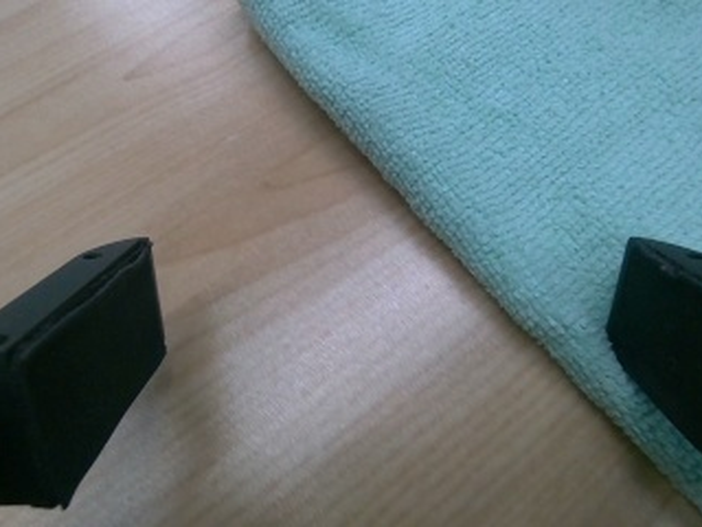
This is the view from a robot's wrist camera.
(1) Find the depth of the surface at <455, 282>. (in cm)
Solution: It's roughly 11 centimetres from the lens.
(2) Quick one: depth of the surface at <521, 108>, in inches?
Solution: Around 4 inches.
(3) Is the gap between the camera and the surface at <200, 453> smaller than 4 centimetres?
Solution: No.
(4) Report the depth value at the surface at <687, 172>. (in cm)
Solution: About 10 centimetres.
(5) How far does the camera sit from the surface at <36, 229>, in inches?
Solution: 5 inches from the camera.
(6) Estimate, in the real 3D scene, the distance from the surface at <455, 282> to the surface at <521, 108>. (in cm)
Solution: About 4 centimetres.
